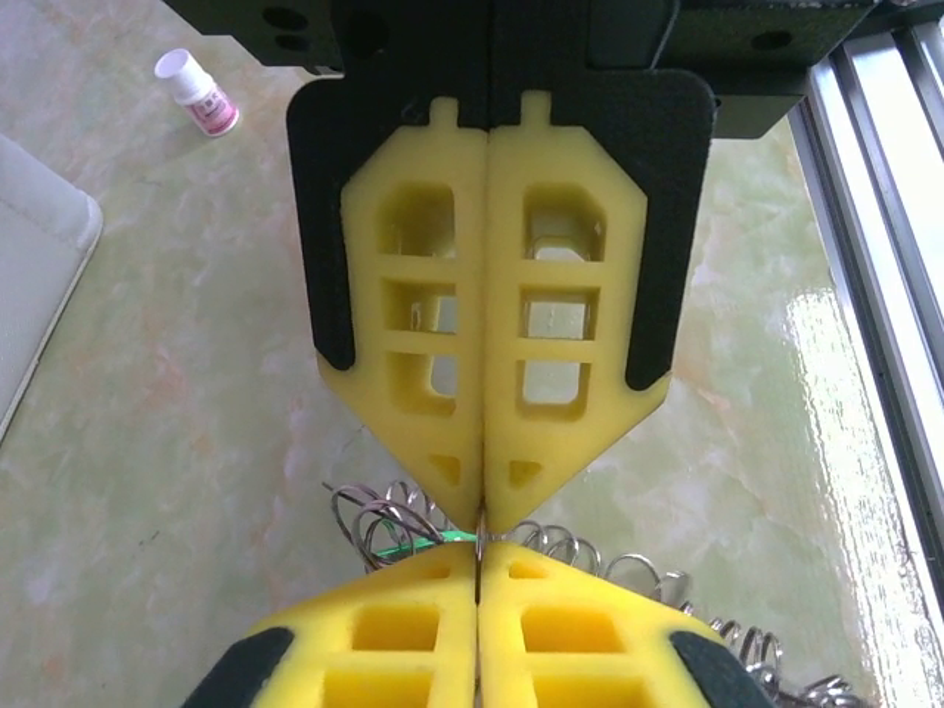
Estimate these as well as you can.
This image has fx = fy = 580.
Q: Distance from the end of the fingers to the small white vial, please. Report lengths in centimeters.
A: The gap is 38.6 centimeters.
